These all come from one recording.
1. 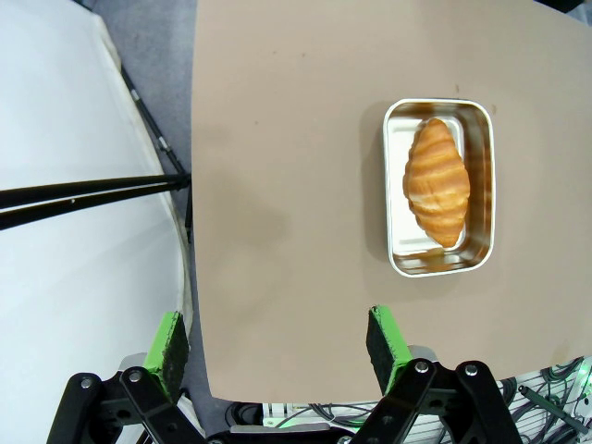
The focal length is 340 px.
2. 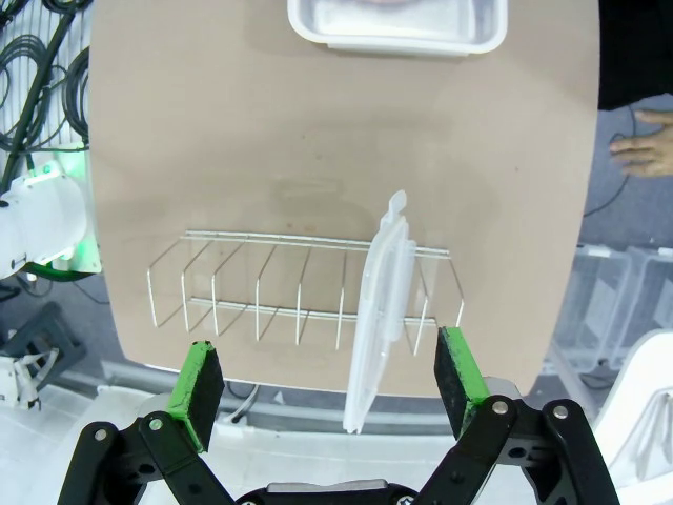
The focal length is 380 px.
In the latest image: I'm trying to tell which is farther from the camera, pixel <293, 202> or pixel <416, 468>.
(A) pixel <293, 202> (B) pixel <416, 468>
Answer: (B) pixel <416, 468>
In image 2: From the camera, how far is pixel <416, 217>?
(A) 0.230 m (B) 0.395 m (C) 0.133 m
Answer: (B) 0.395 m
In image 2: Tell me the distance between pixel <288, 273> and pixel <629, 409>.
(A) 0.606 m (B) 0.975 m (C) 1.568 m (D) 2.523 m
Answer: (A) 0.606 m
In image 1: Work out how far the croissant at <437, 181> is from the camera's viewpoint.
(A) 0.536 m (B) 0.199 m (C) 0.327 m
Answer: (C) 0.327 m
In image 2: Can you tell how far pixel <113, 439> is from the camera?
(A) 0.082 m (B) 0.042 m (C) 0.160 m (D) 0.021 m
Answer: (A) 0.082 m
